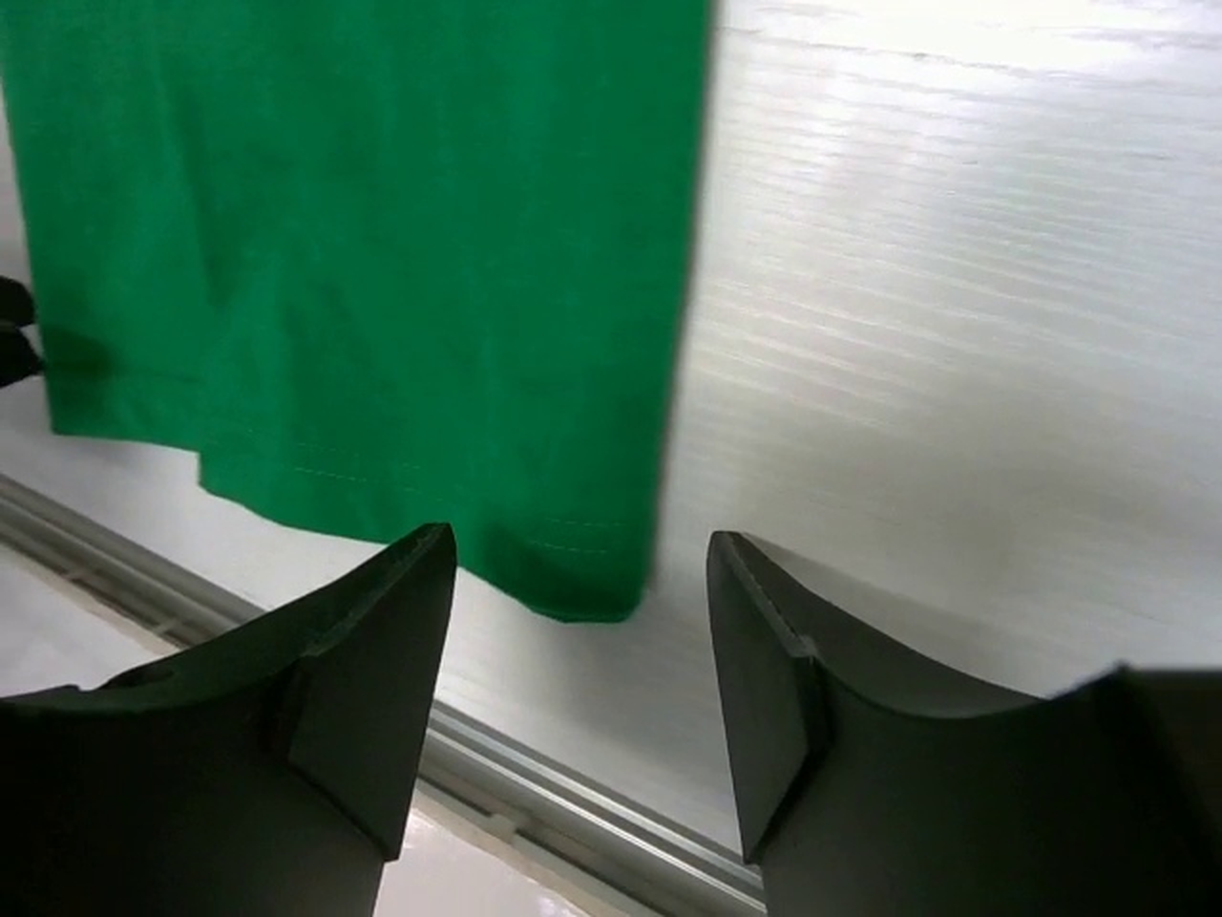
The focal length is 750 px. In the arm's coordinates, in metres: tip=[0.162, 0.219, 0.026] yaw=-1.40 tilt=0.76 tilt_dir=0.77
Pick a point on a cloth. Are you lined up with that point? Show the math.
Cloth: at (358, 247)
Spot straight below the gripper: (608, 534)
Gap right in the image ≈ -0.063 m
Gap up in the image ≈ 0.059 m
Image right, in the arm's axes = (cos(yaw), sin(yaw)) = (cos(-1.40), sin(-1.40)) = (0.170, -0.985)
Image up, in the arm's axes = (-sin(yaw), cos(yaw)) = (0.985, 0.170)
Move = gap right × image right + gap up × image up = -0.063 × (0.170, -0.985) + 0.059 × (0.985, 0.170) = (0.047, 0.072) m
Target = tip + move = (0.162, 0.219) + (0.047, 0.072) = (0.209, 0.291) m
Distance to move = √(0.047² + 0.072²) = 0.086 m
Lined up (within 0.02 m)? 0.086 ≥ 0.02, so no
